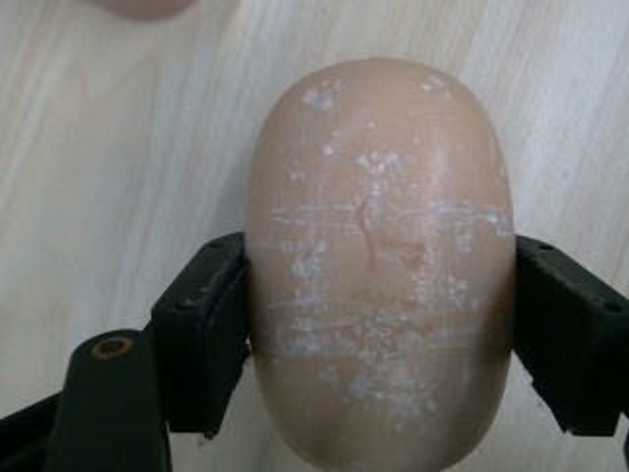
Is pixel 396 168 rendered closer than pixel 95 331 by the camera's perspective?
Yes

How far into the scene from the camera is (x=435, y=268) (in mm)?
74

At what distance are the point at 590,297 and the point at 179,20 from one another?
128 mm

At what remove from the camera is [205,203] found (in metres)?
0.130

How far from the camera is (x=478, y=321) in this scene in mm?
76

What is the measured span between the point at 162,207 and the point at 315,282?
0.240 ft

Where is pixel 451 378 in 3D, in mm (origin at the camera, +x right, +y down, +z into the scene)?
(25, 26, 75)

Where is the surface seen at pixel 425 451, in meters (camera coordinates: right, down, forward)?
(0.020, 0.039, 0.076)

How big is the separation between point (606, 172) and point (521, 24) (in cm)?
5.0

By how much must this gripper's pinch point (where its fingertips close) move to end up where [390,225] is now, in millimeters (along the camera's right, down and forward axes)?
(-3, -9, -39)

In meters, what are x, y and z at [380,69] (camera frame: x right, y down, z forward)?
(0.013, -0.032, 0.082)

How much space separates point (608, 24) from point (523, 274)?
8.9cm

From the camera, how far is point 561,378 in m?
0.072

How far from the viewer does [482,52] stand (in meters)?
0.122

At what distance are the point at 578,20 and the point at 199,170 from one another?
0.120 m

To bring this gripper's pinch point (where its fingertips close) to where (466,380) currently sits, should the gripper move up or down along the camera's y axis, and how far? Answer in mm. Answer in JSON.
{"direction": "down", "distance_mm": 19}

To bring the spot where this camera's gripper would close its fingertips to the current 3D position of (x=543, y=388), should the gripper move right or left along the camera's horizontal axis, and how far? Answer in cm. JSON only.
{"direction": "right", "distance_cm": 2.7}

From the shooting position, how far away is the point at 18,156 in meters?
0.133

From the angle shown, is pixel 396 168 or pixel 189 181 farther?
pixel 189 181

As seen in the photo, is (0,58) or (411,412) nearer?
(411,412)

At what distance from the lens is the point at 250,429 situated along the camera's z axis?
5.15 inches

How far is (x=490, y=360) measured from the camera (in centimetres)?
7.9

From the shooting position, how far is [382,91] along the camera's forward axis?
7.9 centimetres

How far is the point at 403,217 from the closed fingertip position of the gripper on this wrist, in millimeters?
41
